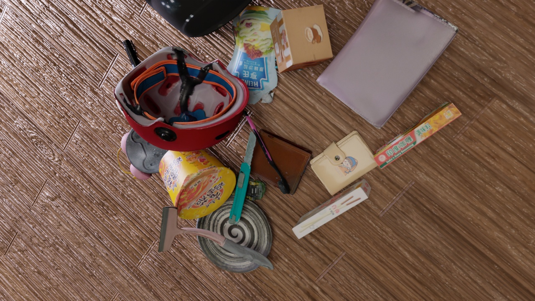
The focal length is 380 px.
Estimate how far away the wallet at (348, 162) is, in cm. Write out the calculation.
Edge pixels: (318, 178), (367, 146)
Actual span across the view: about 11.6 cm
Apparent span = sqrt((367 - 318)^2 + (178 - 146)^2) = 59 px
Distance from the camera = focal length * actual span / apparent span = 380 * 11.6 / 59 = 74.7 cm
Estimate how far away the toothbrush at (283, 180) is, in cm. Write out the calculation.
Edge pixels: (245, 110), (287, 193)
Actual span across the view: about 18.6 cm
Apparent span = sqrt((287 - 245)^2 + (193 - 110)^2) = 93 px
Distance from the camera = focal length * actual span / apparent span = 380 * 18.6 / 93 = 76.0 cm
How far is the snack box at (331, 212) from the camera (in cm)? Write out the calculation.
Edge pixels: (293, 231), (370, 186)
Actual span across the view: about 17.2 cm
Apparent span = sqrt((370 - 293)^2 + (231 - 186)^2) = 89 px
Distance from the camera = focal length * actual span / apparent span = 380 * 17.2 / 89 = 73.4 cm
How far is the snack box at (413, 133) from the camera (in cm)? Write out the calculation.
Edge pixels: (375, 161), (456, 107)
Actual span across the view: about 17.2 cm
Apparent span = sqrt((456 - 375)^2 + (161 - 107)^2) = 97 px
Distance from the camera = focal length * actual span / apparent span = 380 * 17.2 / 97 = 67.4 cm
